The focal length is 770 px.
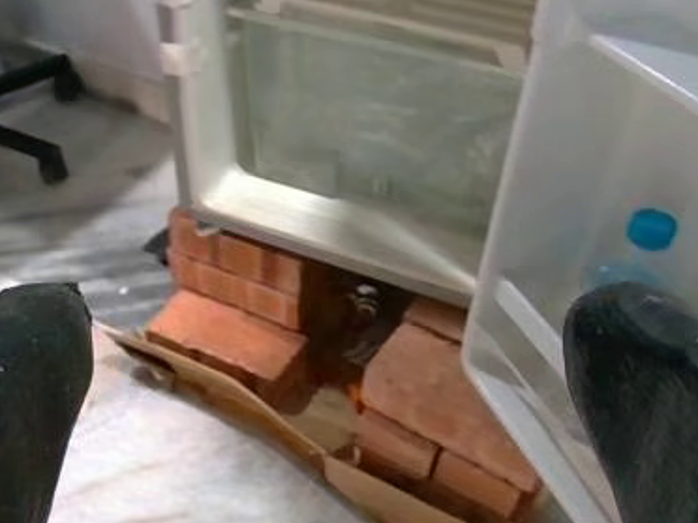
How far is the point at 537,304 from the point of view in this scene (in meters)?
0.615

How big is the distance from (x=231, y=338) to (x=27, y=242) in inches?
17.81

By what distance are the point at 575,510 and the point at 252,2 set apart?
605mm

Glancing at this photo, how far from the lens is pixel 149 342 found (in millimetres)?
992

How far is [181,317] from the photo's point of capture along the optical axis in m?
1.016

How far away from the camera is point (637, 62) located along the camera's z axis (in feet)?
1.487

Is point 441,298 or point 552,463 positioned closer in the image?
point 552,463

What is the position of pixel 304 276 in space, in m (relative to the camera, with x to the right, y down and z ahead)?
(-0.058, 0.019, 0.959)

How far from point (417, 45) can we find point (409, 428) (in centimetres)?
40.1

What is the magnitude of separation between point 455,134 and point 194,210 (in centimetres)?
33.0

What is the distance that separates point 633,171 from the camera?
0.536 meters

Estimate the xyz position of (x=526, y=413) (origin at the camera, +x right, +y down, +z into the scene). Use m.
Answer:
(0.143, 0.124, 0.629)

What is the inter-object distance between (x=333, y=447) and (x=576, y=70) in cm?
58.2

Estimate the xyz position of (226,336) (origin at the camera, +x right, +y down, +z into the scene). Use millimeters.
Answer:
(-165, 100, 996)

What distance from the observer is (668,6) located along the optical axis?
475mm

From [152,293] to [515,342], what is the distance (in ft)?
2.204

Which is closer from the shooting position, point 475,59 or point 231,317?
point 475,59

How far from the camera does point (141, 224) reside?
1.257m

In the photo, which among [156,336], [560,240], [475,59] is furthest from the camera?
[156,336]

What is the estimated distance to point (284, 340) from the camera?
0.995 metres

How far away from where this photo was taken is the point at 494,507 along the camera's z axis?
0.812 m

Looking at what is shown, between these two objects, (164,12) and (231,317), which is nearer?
(164,12)

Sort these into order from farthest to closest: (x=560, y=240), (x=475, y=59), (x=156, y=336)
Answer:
(x=156, y=336) > (x=475, y=59) > (x=560, y=240)
